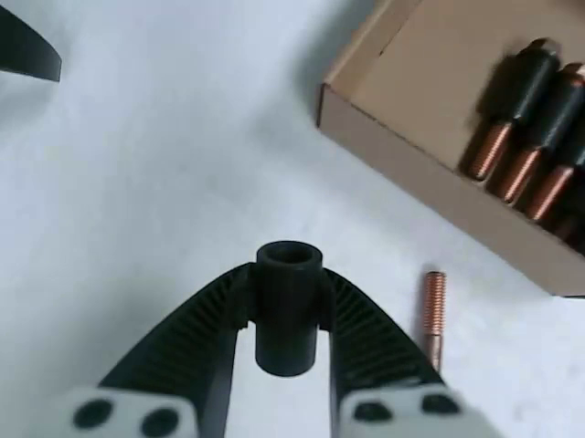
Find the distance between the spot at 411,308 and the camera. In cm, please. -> I'd estimate 20.9 cm.
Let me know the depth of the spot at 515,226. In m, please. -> 0.176 m.
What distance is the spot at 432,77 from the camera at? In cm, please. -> I'd say 22.3 cm.
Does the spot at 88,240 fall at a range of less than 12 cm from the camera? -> nope
